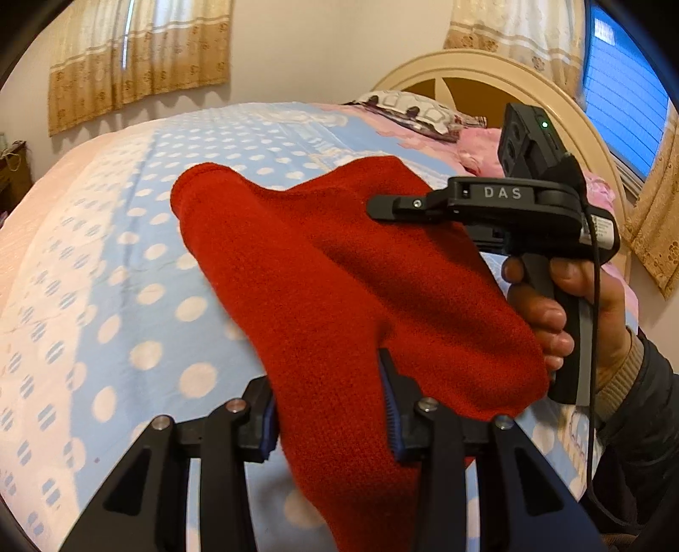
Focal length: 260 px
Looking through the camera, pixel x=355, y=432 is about 8 cm away.
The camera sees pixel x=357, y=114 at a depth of 91 cm.
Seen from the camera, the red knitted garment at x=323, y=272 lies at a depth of 11 cm.
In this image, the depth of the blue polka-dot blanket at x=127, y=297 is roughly 20 cm.
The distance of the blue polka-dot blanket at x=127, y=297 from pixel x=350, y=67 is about 229 cm.
